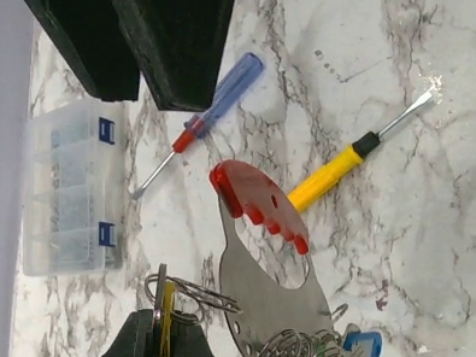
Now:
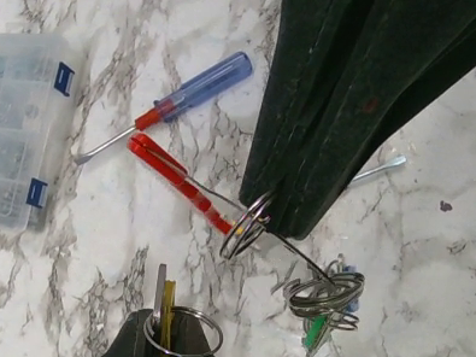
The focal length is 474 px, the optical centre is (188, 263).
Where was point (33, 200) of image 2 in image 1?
[104, 241]
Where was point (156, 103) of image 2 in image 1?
[185, 124]
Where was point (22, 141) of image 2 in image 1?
[86, 194]
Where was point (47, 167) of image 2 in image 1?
[112, 210]
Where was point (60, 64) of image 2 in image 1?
[100, 119]
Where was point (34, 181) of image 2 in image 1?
[101, 224]
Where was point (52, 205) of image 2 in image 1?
[124, 242]
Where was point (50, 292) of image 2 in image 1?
hidden
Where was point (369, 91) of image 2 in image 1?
moved
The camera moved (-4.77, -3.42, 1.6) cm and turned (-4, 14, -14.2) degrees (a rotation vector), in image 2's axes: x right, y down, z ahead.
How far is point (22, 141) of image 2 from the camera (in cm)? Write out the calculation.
Match in image 1: (86, 194)
Lens distortion: small
Corrected for the turn = (86, 194) rotated by (4, -14, 14.2) degrees = (-19, 112)
Disparity in x = -19 - 22 = -41 px
Pixels from centre = -19 - 188 = -207 px
Depth = (focal length × move right - pixels from centre × move ahead) / disparity = (474 × (-4.77) - (-207) × 1.6) / (-41) = (-2260.98 - (-331.2)) / (-41) = -1929.78 / (-41) = 47.1 cm
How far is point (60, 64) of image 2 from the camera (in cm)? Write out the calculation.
Match in image 1: (100, 119)
Lens distortion: small
Corrected for the turn = (100, 119) rotated by (4, -14, 14.2) degrees = (17, 36)
Disparity in x = 17 - 60 = -43 px
Pixels from centre = 17 - 188 = -171 px
Depth = (focal length × move right - pixels from centre × move ahead) / disparity = (474 × (-4.77) - (-171) × 1.6) / (-43) = (-2260.98 - (-273.6)) / (-43) = -1987.38 / (-43) = 46.2 cm
